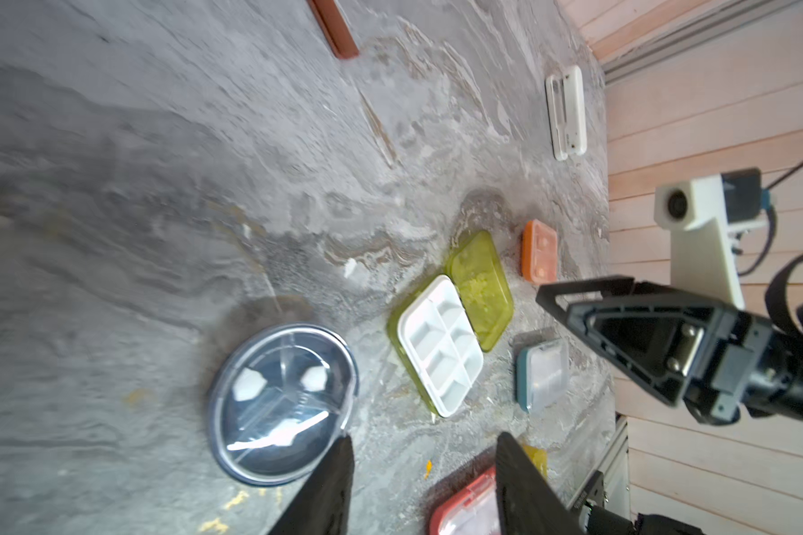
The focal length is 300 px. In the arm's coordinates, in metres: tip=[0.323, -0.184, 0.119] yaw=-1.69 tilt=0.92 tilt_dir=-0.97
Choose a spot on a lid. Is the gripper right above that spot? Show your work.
Lid: at (283, 391)
Where the gripper would land: (300, 388)
Gap right in the picture ≈ -0.008 m
Gap up in the picture ≈ -0.001 m
Picture right, in the arm's axes = (cos(yaw), sin(yaw)) = (cos(-1.69), sin(-1.69)) = (-0.119, -0.993)
Picture up, in the arm's axes = (-sin(yaw), cos(yaw)) = (0.993, -0.119)
Move = gap right × picture right + gap up × picture up = -0.008 × (-0.119, -0.993) + (-0.001) × (0.993, -0.119) = (0.000, 0.008) m
New position = tip + move = (0.323, -0.184) + (0.000, 0.008) = (0.323, -0.176) m
Length of the move = √(0.000² + 0.008²) = 0.008 m
Lined up (within 0.02 m)? 0.008 < 0.02, so yes
